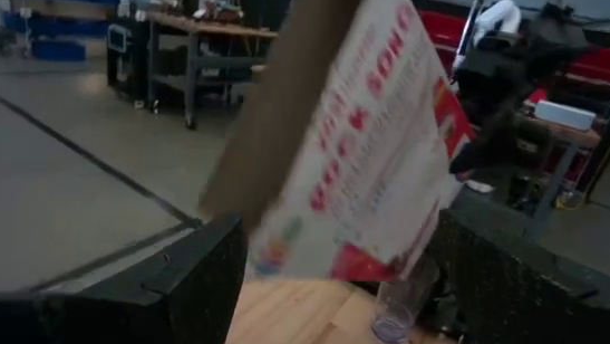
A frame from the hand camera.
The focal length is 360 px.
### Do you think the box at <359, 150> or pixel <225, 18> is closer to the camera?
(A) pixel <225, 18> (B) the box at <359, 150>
B

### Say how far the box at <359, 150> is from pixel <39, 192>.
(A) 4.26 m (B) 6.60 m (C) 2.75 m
C

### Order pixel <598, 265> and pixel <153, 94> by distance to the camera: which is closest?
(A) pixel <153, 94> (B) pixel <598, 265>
B

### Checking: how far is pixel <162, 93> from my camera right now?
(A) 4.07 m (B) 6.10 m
A

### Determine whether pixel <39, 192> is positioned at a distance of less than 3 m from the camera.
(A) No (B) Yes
B

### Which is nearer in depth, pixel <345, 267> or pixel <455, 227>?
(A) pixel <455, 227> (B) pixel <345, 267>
A

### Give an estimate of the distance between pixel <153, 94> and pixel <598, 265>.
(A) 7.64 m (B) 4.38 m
B

